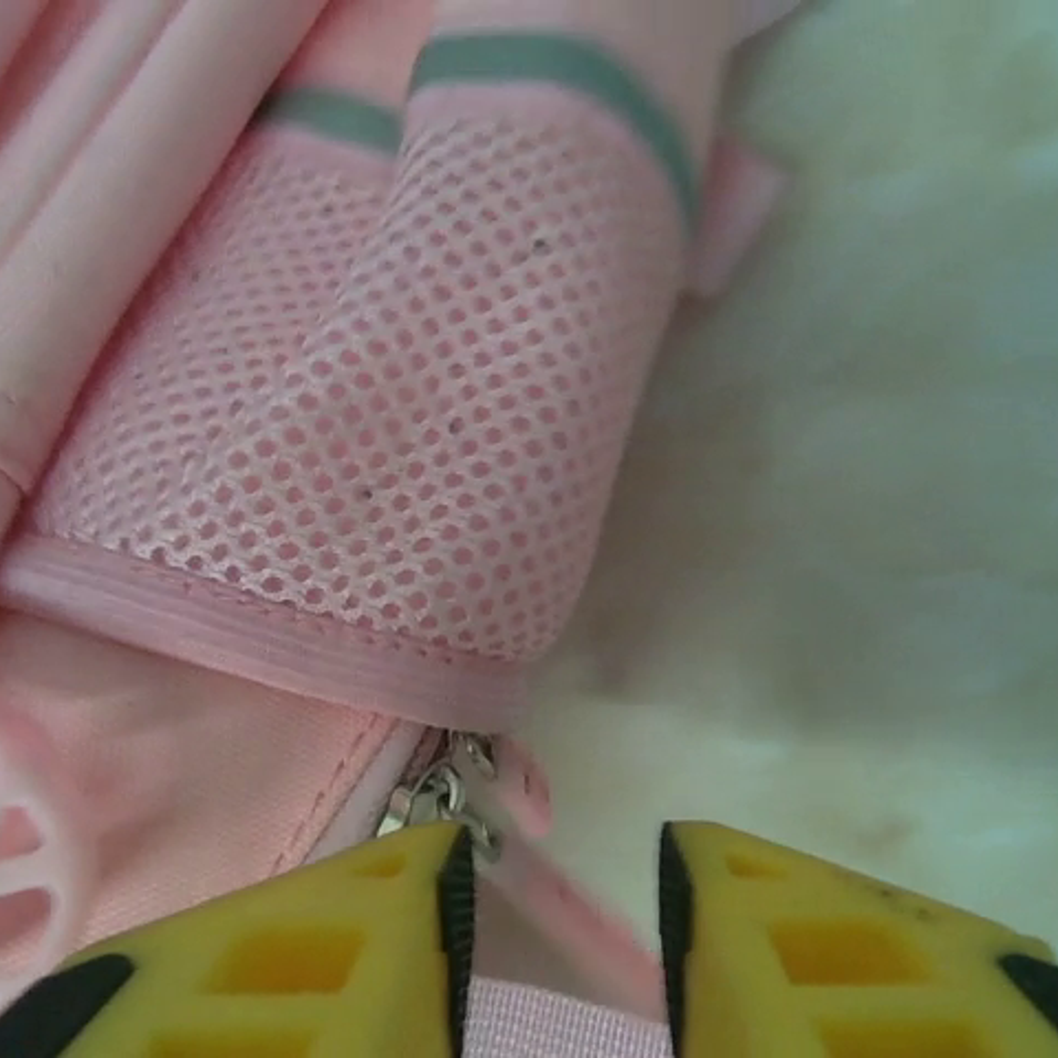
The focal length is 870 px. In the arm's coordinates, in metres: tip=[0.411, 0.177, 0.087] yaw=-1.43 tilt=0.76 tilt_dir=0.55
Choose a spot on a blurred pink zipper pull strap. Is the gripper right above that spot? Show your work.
Blurred pink zipper pull strap: pixel (576, 907)
Going straight down, the gripper lands at: (705, 813)
Error right in the picture ≈ -0.024 m
Error up in the picture ≈ -0.017 m
Picture right, in the arm's axes = (cos(yaw), sin(yaw)) = (cos(-1.43), sin(-1.43)) = (0.140, -0.990)
Picture up, in the arm's axes = (-sin(yaw), cos(yaw)) = (0.990, 0.140)
Move = error right × picture right + error up × picture up = -0.024 × (0.140, -0.990) + (-0.017) × (0.990, 0.140) = (-0.020, 0.021) m
New position = tip + move = (0.411, 0.177) + (-0.020, 0.021) = (0.391, 0.198) m
Length of the move = √((-0.020)² + 0.021²) = 0.029 m
Lined up (within 0.02 m)? 0.029 ≥ 0.02, so no
